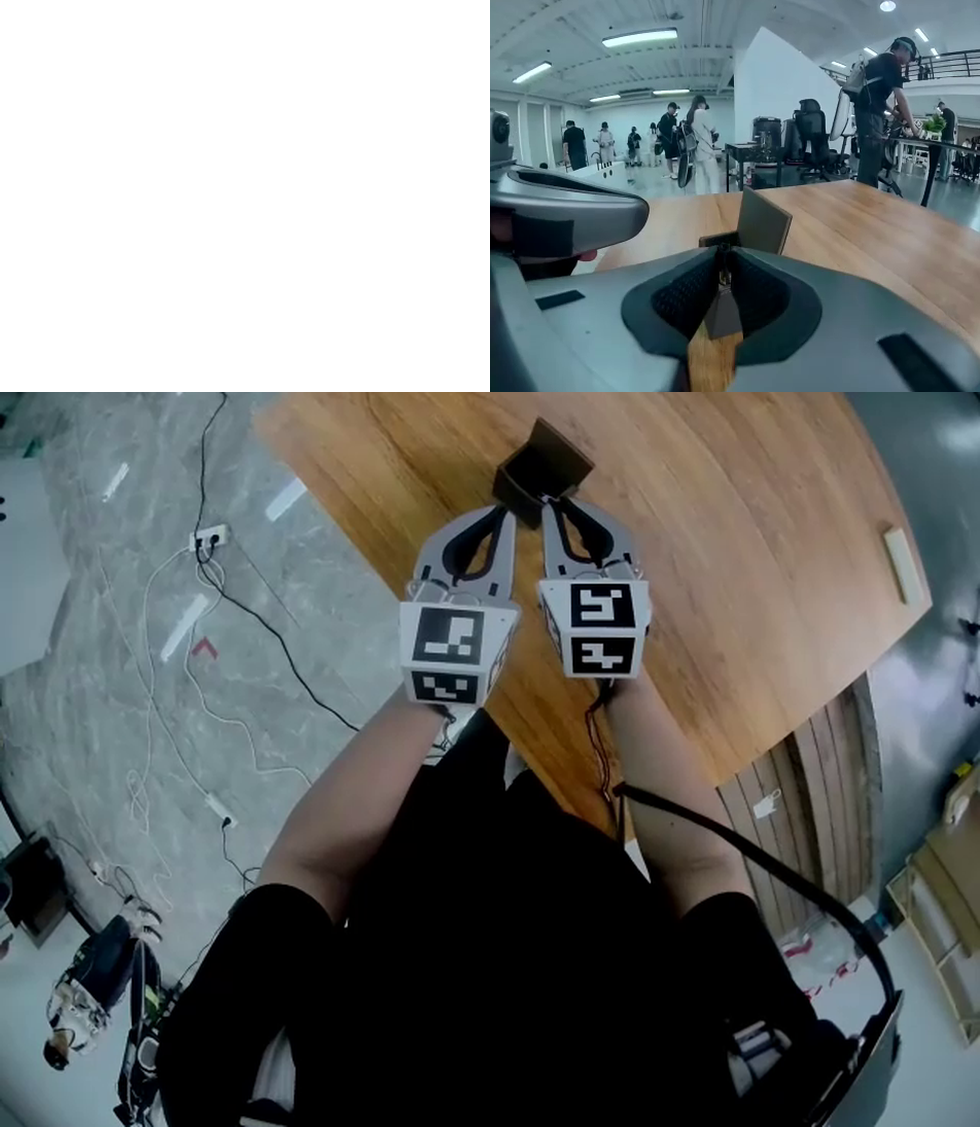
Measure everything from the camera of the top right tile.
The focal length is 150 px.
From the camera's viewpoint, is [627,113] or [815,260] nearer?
[815,260]

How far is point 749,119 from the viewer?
9.505 ft

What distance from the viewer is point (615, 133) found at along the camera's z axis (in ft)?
12.507

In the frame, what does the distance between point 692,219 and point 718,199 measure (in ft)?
0.499

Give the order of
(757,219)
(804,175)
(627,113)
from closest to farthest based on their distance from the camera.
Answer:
1. (757,219)
2. (804,175)
3. (627,113)

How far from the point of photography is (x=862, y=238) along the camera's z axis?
30.9 cm

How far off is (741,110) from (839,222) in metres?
2.977

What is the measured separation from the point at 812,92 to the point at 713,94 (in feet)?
9.522

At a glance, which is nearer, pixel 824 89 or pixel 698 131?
pixel 698 131

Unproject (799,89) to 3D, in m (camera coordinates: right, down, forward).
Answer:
(1.671, -2.618, 3.203)

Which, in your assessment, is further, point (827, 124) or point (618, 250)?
point (827, 124)

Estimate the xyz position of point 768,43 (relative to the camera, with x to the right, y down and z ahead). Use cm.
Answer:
(84.9, -353.1, 257.2)

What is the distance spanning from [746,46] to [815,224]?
10.473 feet

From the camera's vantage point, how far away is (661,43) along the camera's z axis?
6.170 feet

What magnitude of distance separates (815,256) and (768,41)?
4.409 metres

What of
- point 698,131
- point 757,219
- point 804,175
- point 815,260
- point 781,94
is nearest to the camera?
point 757,219

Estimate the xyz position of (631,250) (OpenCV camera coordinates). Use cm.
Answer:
(-22.0, 12.4, 29.3)

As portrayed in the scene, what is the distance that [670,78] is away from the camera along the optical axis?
339.7 cm

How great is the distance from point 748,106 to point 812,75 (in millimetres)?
2388

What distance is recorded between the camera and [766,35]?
2.492 metres

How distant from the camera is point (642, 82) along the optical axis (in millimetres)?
3269

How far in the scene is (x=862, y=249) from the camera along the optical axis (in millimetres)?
277

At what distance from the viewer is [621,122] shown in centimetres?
374.1
